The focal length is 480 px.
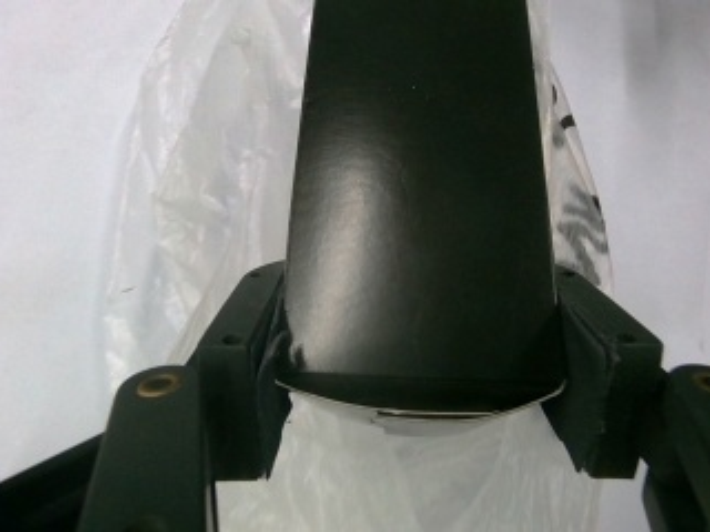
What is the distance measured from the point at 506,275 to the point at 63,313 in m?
0.22

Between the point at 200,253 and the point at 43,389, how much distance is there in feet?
0.30

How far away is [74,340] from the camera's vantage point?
0.23 metres

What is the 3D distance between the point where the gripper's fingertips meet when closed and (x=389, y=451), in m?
0.10

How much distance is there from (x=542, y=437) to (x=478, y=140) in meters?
0.15

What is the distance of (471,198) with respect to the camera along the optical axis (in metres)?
0.09

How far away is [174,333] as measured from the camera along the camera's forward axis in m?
0.22

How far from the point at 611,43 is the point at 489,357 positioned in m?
0.28

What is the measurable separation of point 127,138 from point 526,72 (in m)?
0.24

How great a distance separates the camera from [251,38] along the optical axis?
28.3 cm

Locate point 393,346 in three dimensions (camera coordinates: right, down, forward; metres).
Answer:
(0.007, 0.014, 0.081)

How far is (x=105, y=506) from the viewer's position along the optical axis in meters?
0.05

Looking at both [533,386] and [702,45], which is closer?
[533,386]

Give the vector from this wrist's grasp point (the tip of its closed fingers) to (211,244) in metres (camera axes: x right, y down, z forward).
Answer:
(-0.080, -0.018, 0.120)

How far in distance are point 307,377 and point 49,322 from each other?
20.3cm

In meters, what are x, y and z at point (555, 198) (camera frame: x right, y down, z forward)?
(0.089, -0.030, 0.210)

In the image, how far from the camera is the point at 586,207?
0.21 m

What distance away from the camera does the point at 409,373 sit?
3.12 inches

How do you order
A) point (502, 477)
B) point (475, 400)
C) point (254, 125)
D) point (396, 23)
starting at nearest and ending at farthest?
1. point (475, 400)
2. point (396, 23)
3. point (502, 477)
4. point (254, 125)

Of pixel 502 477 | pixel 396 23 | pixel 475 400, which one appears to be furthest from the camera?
pixel 502 477

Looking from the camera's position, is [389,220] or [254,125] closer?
[389,220]

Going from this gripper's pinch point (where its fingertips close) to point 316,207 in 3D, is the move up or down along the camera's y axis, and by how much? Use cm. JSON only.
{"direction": "up", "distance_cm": 1.9}

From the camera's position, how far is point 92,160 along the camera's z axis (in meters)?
0.27

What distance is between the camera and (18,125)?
0.28m

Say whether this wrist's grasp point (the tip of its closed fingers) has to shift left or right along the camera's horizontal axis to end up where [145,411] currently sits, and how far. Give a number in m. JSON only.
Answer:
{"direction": "left", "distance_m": 0.039}

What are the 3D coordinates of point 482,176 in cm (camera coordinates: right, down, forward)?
(2.4, -1.7, 9.1)
